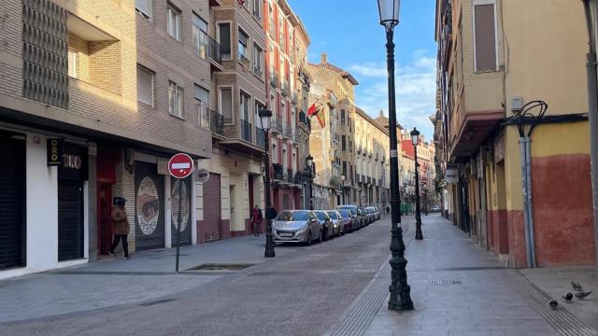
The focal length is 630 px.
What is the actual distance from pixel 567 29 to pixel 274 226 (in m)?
15.3

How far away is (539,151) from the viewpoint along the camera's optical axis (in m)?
14.0

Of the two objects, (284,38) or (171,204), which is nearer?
(171,204)

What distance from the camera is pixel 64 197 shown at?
17.4m

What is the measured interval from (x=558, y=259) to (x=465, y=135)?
4.70 meters

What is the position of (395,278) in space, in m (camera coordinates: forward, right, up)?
(9.31, 1.43, -1.63)

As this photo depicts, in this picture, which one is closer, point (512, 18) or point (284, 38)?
point (512, 18)

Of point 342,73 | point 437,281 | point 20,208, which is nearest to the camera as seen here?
point 437,281

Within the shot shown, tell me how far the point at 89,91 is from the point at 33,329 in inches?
356

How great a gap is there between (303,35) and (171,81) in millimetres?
31653

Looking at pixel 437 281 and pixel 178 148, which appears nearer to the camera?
pixel 437 281

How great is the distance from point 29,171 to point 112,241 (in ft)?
17.1

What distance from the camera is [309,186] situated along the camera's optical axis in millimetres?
52656

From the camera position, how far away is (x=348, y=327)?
824 cm

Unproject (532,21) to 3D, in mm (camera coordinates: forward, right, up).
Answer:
(14219, 5252, 3295)

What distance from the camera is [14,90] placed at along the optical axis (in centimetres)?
1331

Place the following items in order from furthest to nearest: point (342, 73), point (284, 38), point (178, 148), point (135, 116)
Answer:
point (342, 73) > point (284, 38) > point (178, 148) > point (135, 116)

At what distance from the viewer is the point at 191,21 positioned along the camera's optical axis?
25.1m

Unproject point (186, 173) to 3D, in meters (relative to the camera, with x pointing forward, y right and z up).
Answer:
(15.31, -2.73, -0.12)

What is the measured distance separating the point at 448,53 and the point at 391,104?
1446cm

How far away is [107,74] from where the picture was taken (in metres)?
18.4

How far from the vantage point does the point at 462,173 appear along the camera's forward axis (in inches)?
1230

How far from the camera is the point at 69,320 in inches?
372
